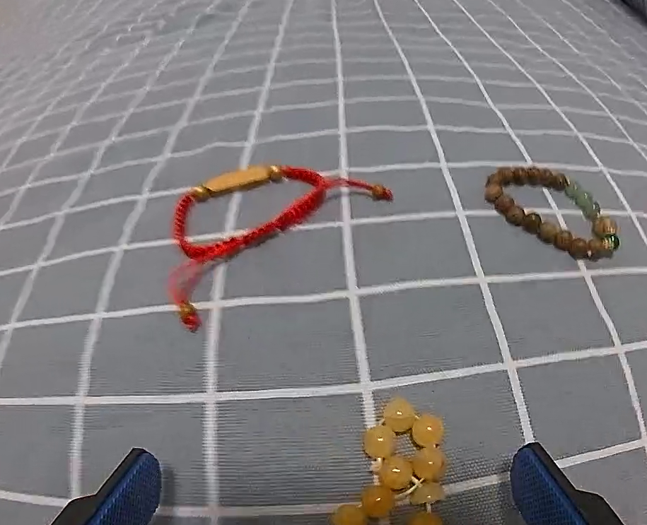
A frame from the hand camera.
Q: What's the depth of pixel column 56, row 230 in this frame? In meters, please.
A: 0.195
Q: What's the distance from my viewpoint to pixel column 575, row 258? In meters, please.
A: 0.164
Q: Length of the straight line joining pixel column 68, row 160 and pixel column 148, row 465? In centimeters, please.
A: 22.4
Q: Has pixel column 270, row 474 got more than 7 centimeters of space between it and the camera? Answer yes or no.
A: yes
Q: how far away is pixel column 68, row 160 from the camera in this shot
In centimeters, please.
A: 24.4
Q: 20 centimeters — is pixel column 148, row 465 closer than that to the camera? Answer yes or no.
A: yes
